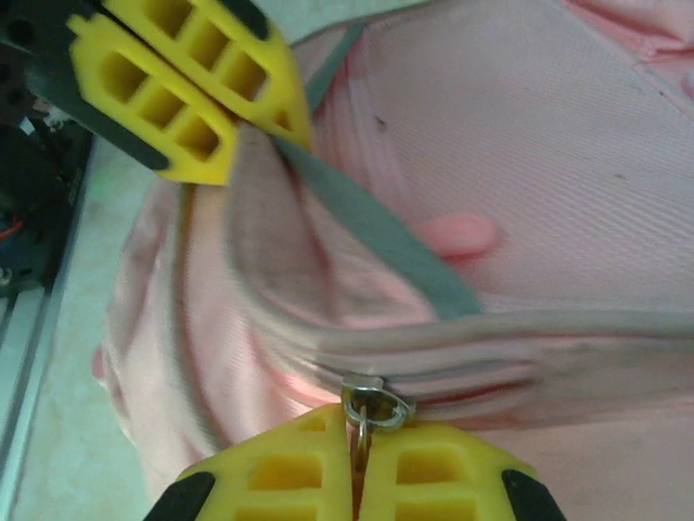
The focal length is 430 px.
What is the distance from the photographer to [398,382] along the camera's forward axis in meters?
0.085

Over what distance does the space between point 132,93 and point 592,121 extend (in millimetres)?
151

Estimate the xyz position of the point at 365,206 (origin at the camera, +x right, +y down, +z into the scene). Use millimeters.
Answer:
(5, -16, 115)

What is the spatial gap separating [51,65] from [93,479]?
0.217 meters

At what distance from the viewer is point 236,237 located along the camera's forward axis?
10.0 centimetres

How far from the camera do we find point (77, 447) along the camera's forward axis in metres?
0.241

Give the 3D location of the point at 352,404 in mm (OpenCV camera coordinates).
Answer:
(1, 27, 84)

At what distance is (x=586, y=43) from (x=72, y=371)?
1.087 ft

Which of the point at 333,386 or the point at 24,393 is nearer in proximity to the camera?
the point at 333,386

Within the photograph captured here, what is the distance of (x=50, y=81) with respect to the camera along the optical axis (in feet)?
0.346

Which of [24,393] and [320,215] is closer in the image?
[320,215]

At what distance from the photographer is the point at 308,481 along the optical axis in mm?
71

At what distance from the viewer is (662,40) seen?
165 mm

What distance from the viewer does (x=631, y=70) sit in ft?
0.531

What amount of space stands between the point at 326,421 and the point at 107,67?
0.102 m

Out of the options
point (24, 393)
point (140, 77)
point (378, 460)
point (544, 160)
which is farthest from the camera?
point (24, 393)

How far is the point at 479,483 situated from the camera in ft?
0.199
